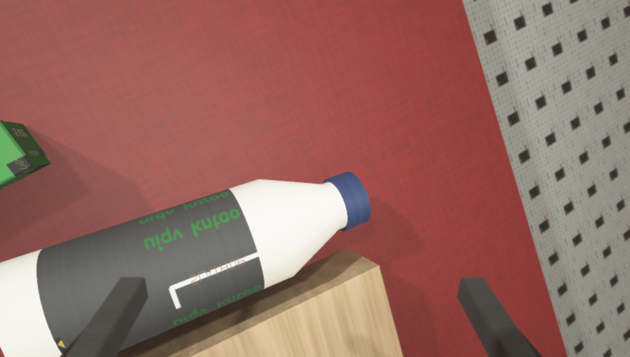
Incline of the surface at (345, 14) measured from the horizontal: 0 deg
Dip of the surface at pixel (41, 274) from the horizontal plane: 50 deg
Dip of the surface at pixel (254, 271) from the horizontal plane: 19 deg
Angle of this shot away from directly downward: 23 deg
